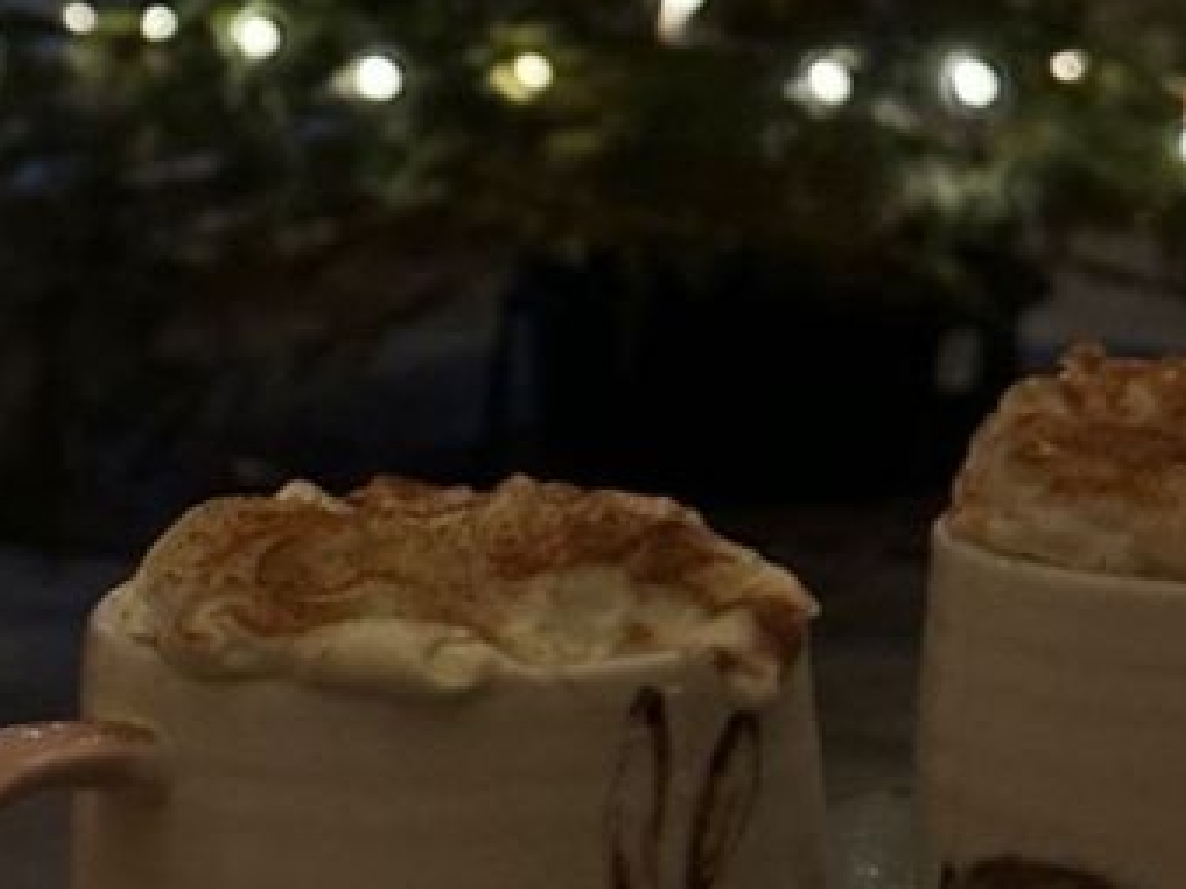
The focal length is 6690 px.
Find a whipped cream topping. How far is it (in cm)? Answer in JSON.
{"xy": [460, 589], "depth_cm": 81.6}
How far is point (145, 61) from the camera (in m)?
0.951
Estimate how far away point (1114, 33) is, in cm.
101.2
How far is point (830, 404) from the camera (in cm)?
91.0
